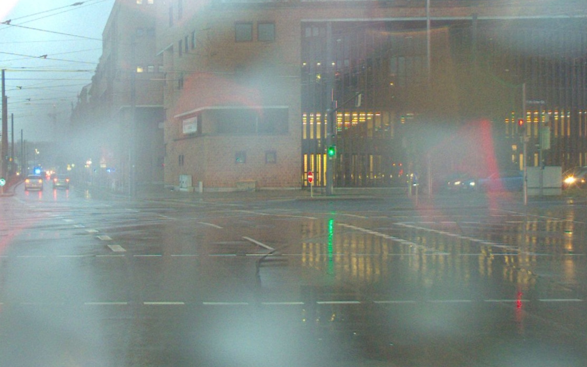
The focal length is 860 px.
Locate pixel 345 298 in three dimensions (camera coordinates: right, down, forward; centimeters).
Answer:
(62, 131, 1032)

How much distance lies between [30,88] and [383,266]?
111 feet

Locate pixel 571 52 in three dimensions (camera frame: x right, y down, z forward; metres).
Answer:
(15.44, -6.98, 49.10)

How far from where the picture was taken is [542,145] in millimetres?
45826

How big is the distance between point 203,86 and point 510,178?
2766 centimetres

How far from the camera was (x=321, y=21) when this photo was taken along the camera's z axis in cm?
6883

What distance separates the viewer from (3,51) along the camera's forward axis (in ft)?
40.9

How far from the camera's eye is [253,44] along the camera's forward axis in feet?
225

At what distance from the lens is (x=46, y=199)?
5819 cm

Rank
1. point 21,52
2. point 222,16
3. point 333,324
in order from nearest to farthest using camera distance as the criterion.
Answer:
1. point 333,324
2. point 21,52
3. point 222,16

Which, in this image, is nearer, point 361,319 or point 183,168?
point 361,319

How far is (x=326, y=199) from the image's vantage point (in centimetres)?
4417

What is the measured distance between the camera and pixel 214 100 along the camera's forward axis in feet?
224

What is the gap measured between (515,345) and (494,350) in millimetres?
391

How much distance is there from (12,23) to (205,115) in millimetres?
57299

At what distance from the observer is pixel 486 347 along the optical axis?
24.8 feet

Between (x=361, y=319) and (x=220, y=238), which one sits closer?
(x=361, y=319)

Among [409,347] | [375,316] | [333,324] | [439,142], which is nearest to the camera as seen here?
[409,347]

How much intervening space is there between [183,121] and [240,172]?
1183 centimetres

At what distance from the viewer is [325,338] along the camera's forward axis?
26.2ft

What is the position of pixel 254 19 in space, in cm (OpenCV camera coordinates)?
(-315, -1253, 6847)

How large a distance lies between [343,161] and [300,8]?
12232 millimetres

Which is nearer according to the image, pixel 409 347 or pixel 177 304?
pixel 409 347
